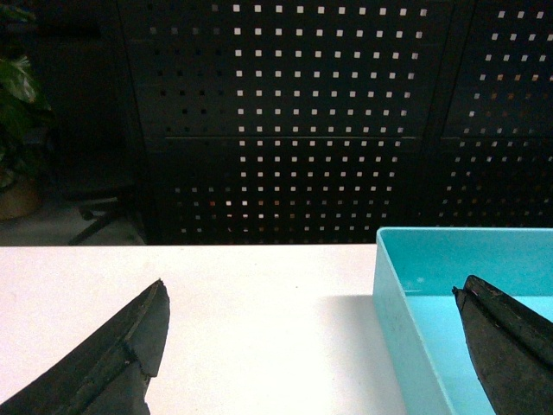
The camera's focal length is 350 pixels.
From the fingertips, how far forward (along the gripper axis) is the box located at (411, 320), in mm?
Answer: Looks like 129 millimeters.
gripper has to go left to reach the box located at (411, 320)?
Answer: no
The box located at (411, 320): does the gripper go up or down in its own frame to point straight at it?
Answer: Move down.
